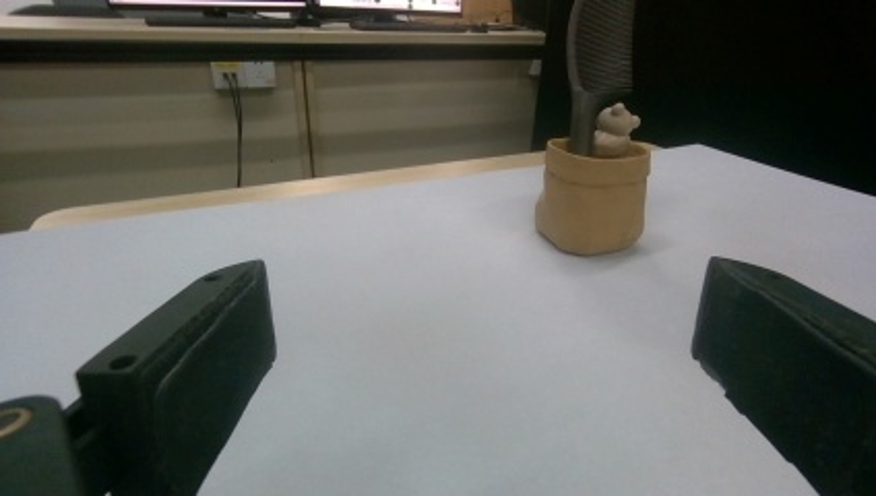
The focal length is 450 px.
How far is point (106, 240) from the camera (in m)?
0.333
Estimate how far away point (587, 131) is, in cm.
34.7
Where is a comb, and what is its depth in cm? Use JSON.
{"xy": [598, 85], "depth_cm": 34.3}
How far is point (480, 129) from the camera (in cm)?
175.0
